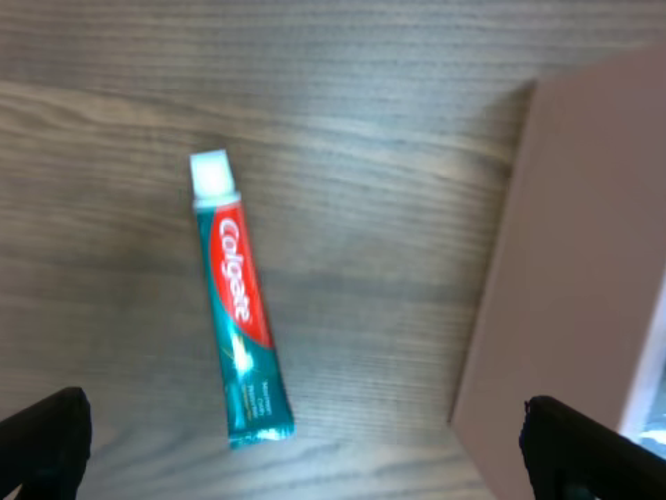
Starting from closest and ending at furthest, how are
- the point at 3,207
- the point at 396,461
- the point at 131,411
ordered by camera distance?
the point at 3,207 < the point at 131,411 < the point at 396,461

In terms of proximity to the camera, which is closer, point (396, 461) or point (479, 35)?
point (479, 35)

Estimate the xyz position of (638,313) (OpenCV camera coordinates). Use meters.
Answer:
(0.093, 0.019, 0.141)

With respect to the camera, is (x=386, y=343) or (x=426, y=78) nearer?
(x=426, y=78)

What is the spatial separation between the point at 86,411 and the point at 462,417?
19.5 centimetres

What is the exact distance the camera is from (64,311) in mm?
209

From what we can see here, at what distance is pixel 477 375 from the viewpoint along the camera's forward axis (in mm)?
229

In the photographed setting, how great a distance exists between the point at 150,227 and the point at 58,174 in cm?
4.6

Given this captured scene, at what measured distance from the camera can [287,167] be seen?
8.28 inches

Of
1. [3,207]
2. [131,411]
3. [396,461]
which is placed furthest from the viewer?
[396,461]

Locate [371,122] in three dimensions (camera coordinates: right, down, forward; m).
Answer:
(0.017, -0.059, 0.212)

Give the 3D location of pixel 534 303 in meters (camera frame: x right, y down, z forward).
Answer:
(0.084, 0.022, 0.192)

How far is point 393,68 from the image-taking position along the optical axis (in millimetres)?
208

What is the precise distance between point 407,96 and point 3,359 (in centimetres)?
23.1

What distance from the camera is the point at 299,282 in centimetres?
22.1

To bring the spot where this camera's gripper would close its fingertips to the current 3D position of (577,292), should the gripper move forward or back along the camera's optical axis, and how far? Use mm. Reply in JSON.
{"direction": "forward", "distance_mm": 73}

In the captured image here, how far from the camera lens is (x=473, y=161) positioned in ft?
0.726

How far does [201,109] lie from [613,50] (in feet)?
0.642

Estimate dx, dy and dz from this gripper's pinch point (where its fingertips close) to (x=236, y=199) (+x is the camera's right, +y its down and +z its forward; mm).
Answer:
(-36, -56, 99)

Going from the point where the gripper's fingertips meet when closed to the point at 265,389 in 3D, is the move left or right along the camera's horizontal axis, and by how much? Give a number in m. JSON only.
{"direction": "left", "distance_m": 0.027}

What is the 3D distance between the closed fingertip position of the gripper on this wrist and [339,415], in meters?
0.153

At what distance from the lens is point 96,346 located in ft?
0.702

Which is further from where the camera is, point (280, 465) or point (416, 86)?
point (280, 465)

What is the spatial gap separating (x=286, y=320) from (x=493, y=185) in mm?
121

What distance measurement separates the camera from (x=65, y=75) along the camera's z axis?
0.190 meters

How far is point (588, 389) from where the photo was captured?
15.5 cm

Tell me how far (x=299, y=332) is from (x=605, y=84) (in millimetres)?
166
